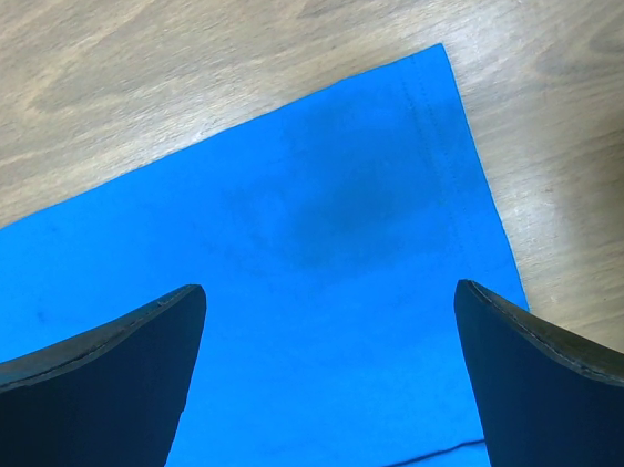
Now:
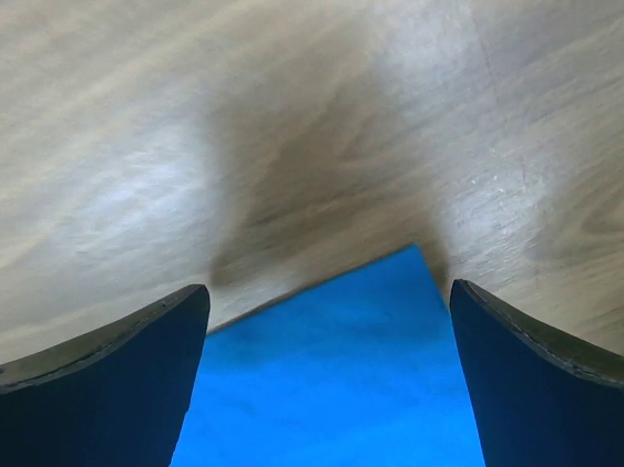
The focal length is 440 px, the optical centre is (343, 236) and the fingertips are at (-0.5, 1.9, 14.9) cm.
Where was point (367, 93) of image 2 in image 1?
out of view
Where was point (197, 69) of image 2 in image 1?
out of view
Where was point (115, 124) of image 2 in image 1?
out of view
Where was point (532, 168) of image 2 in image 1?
out of view
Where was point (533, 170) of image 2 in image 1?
out of view
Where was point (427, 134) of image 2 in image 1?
out of view
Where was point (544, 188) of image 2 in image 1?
[558, 3]
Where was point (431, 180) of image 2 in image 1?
out of view
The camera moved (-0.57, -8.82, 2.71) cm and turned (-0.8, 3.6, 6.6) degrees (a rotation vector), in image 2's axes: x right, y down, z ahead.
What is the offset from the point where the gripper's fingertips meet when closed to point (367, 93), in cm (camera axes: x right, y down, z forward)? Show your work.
In image 1: out of view, so can't triangulate
Depth ≈ 13.9 cm
Right of the camera = (x − centre x) × depth ÷ focal length = (367 − 343) × 13.9 ÷ 440 = 0.8 cm
Down from the camera = (y − centre y) × depth ÷ focal length = (93 − 236) × 13.9 ÷ 440 = -4.5 cm
Offset = (right, down, depth) − fingertips = (0.8, -4.5, 13.9) − (-0.5, 1.9, 14.9) = (1.3, -6.4, -1.0) cm
Would closing now pinch that exact spot? no
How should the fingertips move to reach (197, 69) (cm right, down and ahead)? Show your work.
In image 1: out of view, so can't triangulate
Depth ≈ 13.5 cm
Right of the camera = (x − centre x) × depth ÷ focal length = (197 − 343) × 13.5 ÷ 440 = -4.5 cm
Down from the camera = (y − centre y) × depth ÷ focal length = (69 − 236) × 13.5 ÷ 440 = -5.1 cm
Offset = (right, down, depth) − fingertips = (-4.5, -5.1, 13.5) − (-0.5, 1.9, 14.9) = (-4.0, -7.0, -1.4) cm
Would closing now pinch that exact spot? no
